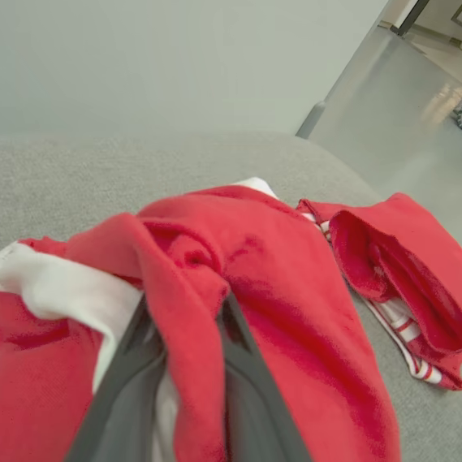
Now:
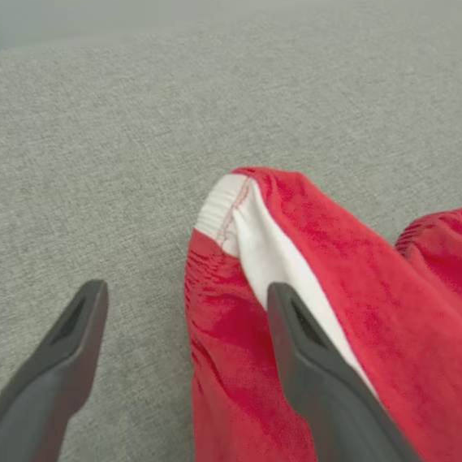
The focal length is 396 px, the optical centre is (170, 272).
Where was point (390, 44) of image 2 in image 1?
[219, 167]
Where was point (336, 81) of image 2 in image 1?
[161, 191]
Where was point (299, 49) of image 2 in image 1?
[136, 164]
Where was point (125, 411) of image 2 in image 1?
out of view
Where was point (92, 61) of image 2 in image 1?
out of view
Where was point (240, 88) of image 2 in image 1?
[72, 188]
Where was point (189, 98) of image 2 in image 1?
[20, 191]
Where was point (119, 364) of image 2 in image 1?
out of view
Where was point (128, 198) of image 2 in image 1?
out of view
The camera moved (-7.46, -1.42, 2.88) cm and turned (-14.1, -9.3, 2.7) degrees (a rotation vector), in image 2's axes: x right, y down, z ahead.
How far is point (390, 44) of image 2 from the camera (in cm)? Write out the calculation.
In image 1: (219, 167)
Lens distortion: too large to triangulate
Depth by eye ~ 30.7 cm
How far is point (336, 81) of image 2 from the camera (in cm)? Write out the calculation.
In image 1: (161, 191)
Lens distortion: small
With the camera's turn undone = (161, 191) rotated by (14.1, 9.3, -2.7) degrees = (221, 79)
Parallax in x = 221 - 336 = -115 px
Pixels from centre = 221 - 170 = 51 px
Depth = (focal length * move right - pixels from centre * move ahead) / parallax = (396 * (-7.46) - 51 * 2.88) / (-115) = (-2954.16 - 146.88) / (-115) = -3101.04 / (-115) = 27.0 cm
